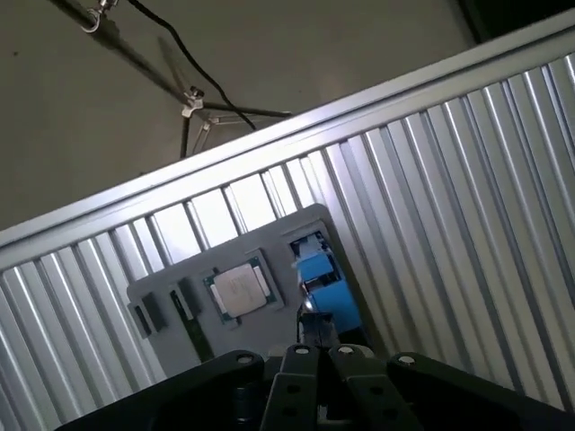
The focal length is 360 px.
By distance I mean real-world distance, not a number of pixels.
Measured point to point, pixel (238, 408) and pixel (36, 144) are 1.353 meters apart.
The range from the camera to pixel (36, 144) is 1.144 meters.
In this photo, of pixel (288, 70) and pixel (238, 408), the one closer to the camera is pixel (238, 408).
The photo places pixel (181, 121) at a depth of 1.129 meters.
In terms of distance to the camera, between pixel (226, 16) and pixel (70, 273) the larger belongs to pixel (226, 16).
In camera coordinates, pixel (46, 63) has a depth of 1.129 meters.
